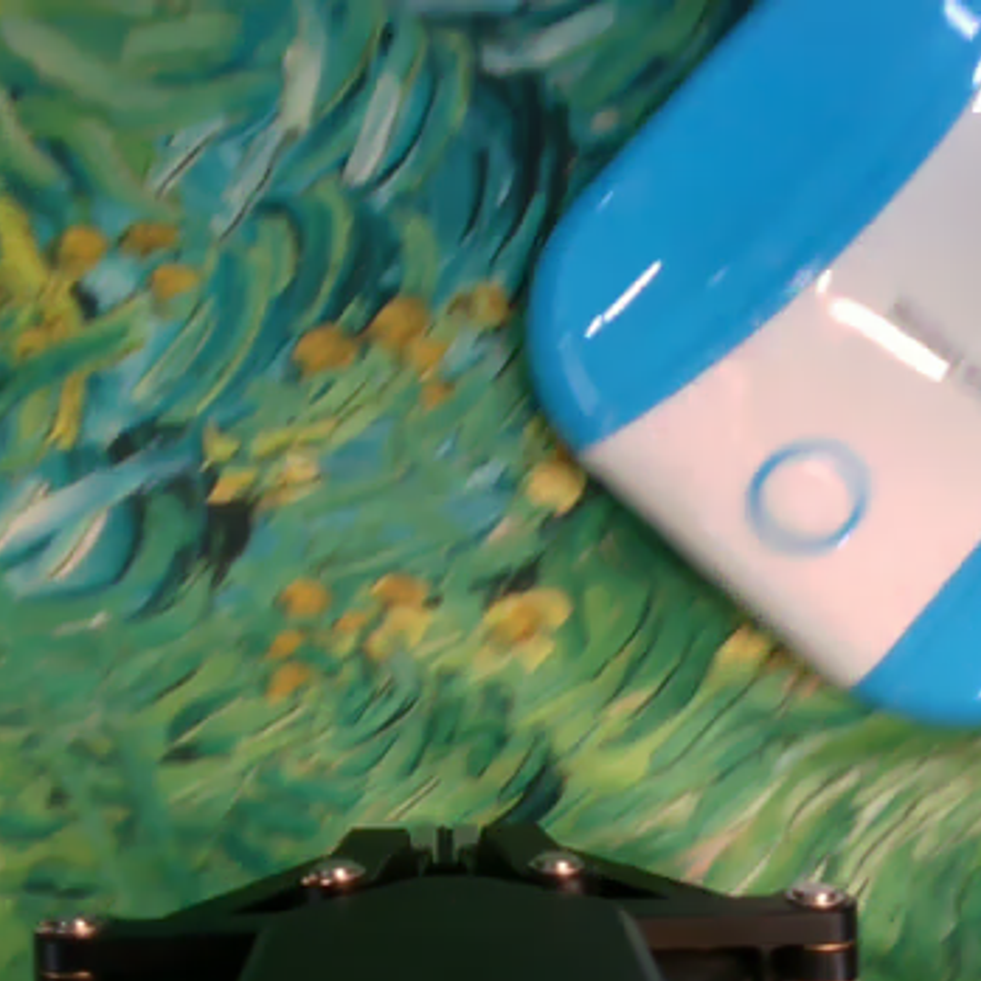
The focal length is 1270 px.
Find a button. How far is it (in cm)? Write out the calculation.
Location: (810, 487)
Edges: (749, 497), (867, 497)
Span in pixels = 867 - 749 = 118 px
True span ≈ 2.8 cm
Depth = focal length * true span / span in pixels = 1270 * 2.8 / 118 = 30.1 cm
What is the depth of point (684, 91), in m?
0.300
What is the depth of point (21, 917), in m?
0.350
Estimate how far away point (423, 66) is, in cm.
31.7
